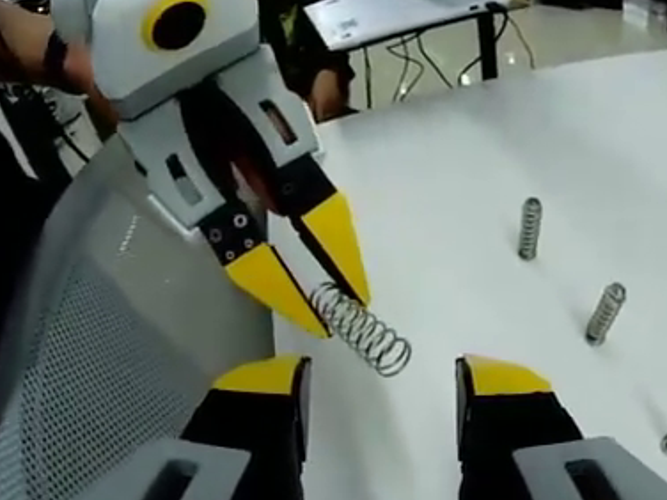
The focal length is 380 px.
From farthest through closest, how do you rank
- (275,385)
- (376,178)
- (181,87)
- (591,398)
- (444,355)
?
(376,178) > (444,355) > (591,398) > (181,87) > (275,385)

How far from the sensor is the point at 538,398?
7.7cm

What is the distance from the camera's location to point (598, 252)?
10.28 inches

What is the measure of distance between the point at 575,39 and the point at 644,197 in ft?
11.069

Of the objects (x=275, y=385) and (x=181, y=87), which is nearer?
(x=275, y=385)

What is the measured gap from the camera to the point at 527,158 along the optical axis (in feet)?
1.216

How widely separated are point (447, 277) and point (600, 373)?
0.473 ft

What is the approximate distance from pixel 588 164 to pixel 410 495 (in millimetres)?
368

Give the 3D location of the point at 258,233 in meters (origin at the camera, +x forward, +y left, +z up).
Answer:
(0.149, 0.030, 0.006)

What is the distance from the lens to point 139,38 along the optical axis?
10.7 cm

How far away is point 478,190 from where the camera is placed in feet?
1.166

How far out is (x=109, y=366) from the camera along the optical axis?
0.731 ft

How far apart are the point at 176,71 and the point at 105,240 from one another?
7.89 inches

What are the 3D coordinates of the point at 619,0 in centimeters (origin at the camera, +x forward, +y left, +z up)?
(287.8, -355.9, 302.6)

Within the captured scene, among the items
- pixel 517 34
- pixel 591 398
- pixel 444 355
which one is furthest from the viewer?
pixel 517 34

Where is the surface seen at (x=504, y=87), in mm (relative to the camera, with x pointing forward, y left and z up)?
(502, -265, 249)

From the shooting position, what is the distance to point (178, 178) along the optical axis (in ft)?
0.495

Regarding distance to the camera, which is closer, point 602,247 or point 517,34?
point 602,247

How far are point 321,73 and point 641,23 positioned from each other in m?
4.445

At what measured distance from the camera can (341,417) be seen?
0.238 metres

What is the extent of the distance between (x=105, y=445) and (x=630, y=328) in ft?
1.191

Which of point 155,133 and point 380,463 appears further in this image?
point 380,463

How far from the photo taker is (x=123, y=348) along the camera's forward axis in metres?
0.246
